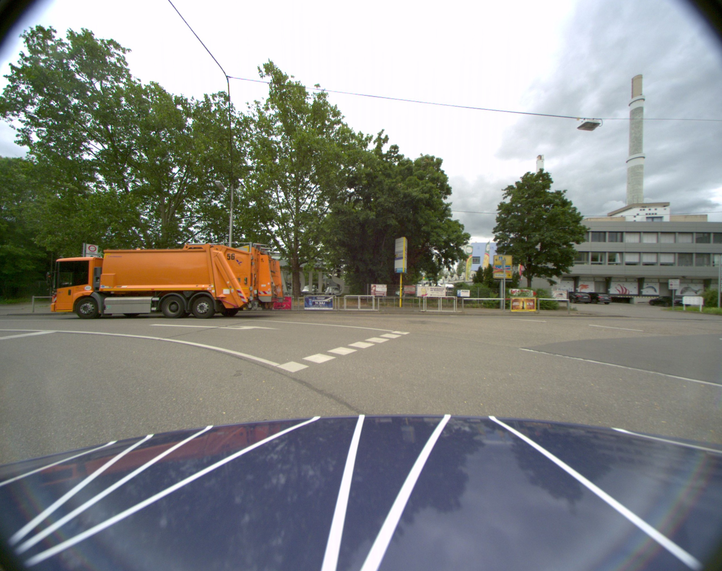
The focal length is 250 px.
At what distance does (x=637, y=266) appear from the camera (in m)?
38.5

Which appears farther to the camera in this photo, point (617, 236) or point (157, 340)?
point (617, 236)

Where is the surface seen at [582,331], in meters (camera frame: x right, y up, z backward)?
(8.49, -1.67, -9.77)

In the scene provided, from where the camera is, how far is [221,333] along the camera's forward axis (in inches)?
330

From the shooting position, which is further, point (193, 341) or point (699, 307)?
point (699, 307)

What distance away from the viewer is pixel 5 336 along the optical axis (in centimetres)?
779

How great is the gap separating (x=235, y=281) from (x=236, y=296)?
0.66 metres

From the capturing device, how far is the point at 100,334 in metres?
8.07

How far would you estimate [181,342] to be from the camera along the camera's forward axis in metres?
7.02

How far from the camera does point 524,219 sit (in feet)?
67.2

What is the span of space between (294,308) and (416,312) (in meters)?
7.80

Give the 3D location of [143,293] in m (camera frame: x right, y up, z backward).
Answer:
(-9.68, -0.21, -11.24)

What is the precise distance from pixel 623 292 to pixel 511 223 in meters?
38.0

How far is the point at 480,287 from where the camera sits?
20.4 m

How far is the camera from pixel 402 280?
72.9ft

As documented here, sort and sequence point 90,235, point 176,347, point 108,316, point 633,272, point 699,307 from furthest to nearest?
point 633,272 > point 699,307 > point 90,235 > point 108,316 > point 176,347

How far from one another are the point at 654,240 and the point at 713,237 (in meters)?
10.3

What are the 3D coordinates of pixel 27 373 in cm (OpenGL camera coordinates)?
(-618, -157, -468)

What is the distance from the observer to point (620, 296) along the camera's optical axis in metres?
39.8

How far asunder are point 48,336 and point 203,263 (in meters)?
5.08

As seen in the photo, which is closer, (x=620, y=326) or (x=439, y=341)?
(x=439, y=341)

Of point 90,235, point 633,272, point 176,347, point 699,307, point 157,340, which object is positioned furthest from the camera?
point 633,272

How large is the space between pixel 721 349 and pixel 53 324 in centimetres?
2355
